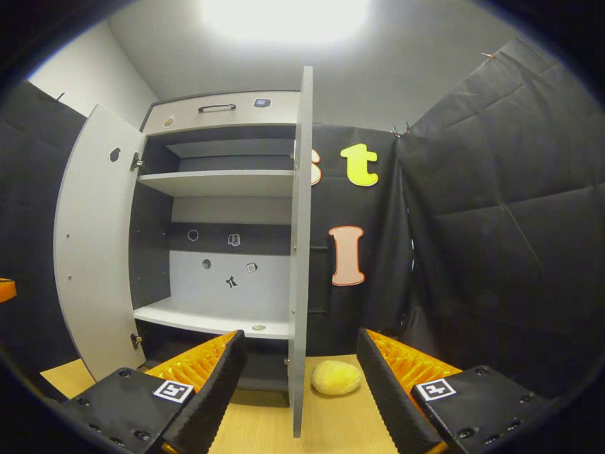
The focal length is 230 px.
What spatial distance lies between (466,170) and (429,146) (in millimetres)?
236

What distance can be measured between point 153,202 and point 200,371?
0.655 meters

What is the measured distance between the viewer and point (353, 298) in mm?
856

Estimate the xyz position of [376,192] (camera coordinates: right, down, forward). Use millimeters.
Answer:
(311, -167, 913)

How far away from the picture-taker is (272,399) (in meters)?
0.470

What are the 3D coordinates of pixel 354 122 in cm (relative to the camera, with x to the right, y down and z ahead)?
(25.6, -59.4, 100.8)

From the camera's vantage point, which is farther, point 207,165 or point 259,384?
point 207,165

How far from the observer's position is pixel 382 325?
0.833 m

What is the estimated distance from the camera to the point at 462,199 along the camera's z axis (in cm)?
57.1

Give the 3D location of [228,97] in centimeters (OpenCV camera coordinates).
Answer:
(-18.8, -38.0, 47.6)

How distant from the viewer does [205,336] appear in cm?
53.3

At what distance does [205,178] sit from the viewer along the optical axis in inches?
19.65

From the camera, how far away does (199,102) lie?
1.579ft

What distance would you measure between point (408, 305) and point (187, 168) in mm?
1043

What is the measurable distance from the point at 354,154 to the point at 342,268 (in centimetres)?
55.4

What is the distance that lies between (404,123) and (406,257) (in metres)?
0.775

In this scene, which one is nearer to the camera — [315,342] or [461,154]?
[461,154]

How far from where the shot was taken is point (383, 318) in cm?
83.5

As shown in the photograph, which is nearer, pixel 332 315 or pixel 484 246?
pixel 484 246

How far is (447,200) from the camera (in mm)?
639

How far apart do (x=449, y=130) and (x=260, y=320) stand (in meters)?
0.938
